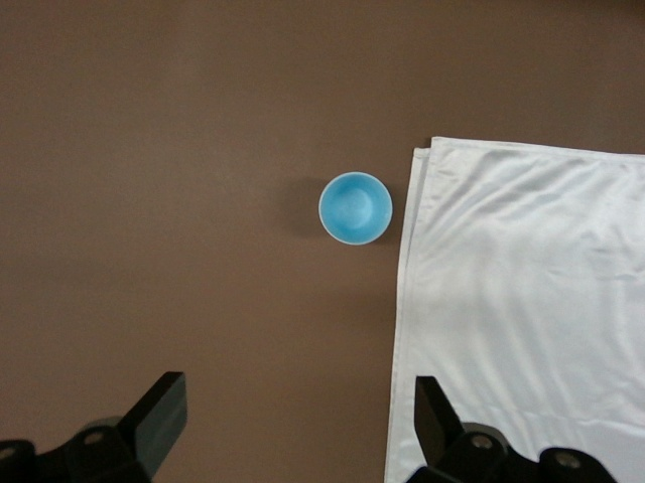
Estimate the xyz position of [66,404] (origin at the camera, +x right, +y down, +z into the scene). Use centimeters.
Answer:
(-35.2, 21.5, 52.5)

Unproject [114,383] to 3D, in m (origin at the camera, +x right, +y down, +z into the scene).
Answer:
(-0.284, 0.186, 0.522)

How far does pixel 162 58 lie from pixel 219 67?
7.2 centimetres

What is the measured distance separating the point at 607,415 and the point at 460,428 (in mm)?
545

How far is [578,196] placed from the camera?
1.593ft

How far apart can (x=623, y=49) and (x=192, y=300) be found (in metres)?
0.618

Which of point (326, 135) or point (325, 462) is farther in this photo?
point (325, 462)

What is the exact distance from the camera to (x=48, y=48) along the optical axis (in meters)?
0.483

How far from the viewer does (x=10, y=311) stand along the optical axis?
1.687ft

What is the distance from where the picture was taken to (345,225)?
487 millimetres

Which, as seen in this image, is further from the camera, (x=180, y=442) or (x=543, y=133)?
(x=180, y=442)

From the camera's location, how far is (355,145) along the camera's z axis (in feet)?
1.602

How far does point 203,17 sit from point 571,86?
0.461 meters

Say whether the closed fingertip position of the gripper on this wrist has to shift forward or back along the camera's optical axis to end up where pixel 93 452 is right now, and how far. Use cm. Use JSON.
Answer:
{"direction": "back", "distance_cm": 6.6}

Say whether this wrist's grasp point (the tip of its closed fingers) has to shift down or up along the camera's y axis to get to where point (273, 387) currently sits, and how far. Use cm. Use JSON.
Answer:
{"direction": "down", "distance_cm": 12.7}

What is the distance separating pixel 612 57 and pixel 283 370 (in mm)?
566

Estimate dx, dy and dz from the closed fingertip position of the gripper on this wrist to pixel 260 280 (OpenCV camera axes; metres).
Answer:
(-0.074, -0.018, 0.342)

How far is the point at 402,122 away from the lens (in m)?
0.484

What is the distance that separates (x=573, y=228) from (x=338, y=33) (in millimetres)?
383

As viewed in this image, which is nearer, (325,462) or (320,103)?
(320,103)

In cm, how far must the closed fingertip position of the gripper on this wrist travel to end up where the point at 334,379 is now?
37.1

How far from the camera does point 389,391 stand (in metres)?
0.516

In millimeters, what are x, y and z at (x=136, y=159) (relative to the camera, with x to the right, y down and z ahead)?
(-241, -110, 494)

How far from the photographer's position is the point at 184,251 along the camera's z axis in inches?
19.85

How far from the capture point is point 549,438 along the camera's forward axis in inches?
20.34
